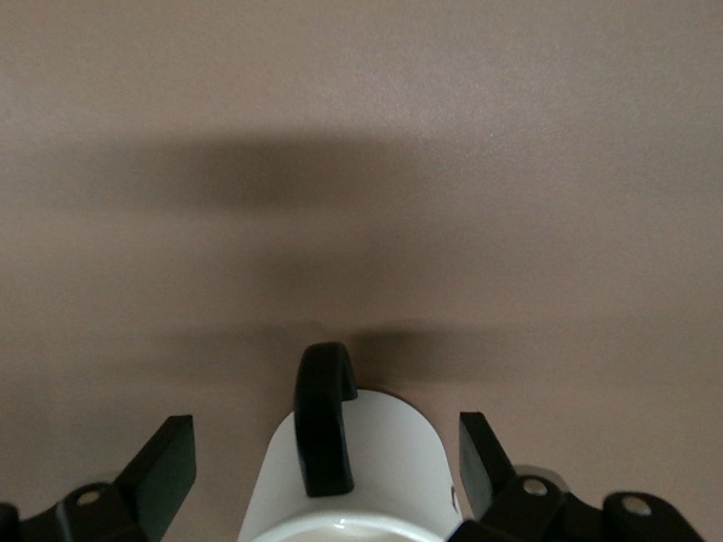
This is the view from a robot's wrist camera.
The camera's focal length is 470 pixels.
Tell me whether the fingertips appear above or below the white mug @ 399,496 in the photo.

above

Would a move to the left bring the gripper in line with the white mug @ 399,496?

no

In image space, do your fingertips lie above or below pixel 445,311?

below

